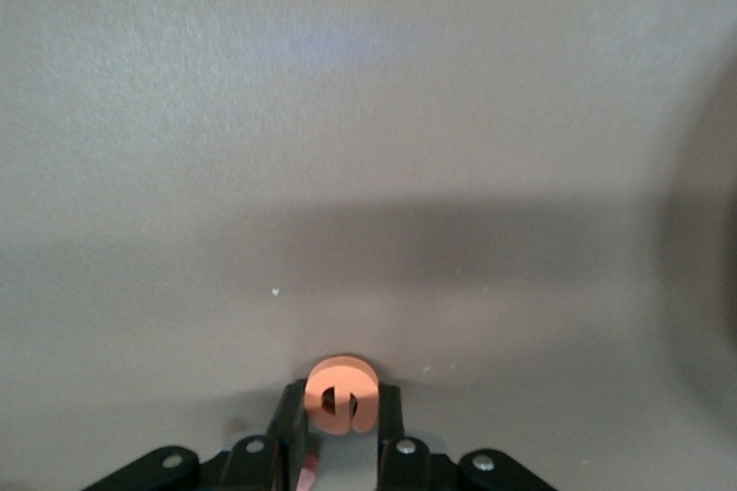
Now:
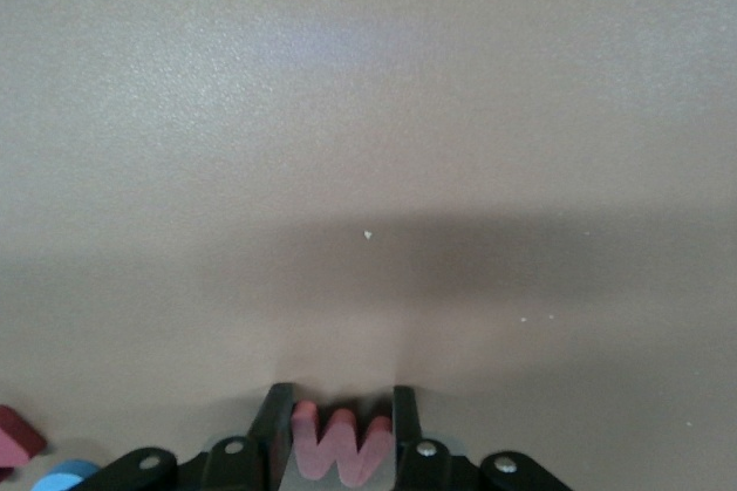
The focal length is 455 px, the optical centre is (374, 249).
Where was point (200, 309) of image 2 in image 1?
[119, 360]
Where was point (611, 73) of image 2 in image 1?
[504, 139]
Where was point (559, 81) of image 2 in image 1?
[455, 146]
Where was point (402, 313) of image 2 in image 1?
[311, 363]
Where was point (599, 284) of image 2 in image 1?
[498, 335]
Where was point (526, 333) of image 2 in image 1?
[430, 380]
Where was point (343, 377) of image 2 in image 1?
[258, 422]
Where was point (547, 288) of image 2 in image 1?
[449, 339]
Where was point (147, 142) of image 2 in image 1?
[59, 204]
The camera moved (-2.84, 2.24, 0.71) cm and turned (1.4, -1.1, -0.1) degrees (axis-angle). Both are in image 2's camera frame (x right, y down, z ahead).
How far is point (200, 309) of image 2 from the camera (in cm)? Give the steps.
Match in image 1: (119, 360)
Lens distortion: small
With the camera's turn undone = (119, 360) rotated by (-1.4, 1.1, 0.1) degrees = (129, 370)
Parallax in x = 129 - 200 = -71 px
Pixels from centre = 129 - 374 = -245 px
Depth = (focal length · move right - pixels from centre · move ahead) / parallax = (455 · (-2.84) - (-245) · 0.71) / (-71) = (-1292.2 - (-173.95)) / (-71) = -1118.25 / (-71) = 15.8 cm
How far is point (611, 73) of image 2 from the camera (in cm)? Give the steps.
Match in image 1: (504, 139)
Lens distortion: small
With the camera's turn undone = (504, 139) rotated by (-1.4, 1.1, 0.1) degrees = (513, 150)
Parallax in x = 513 - 611 = -98 px
Pixels from centre = 513 - 374 = 139 px
Depth = (focal length · move right - pixels from centre · move ahead) / parallax = (455 · (-2.84) - 139 · 0.71) / (-98) = (-1292.2 - 98.69) / (-98) = -1390.89 / (-98) = 14.2 cm
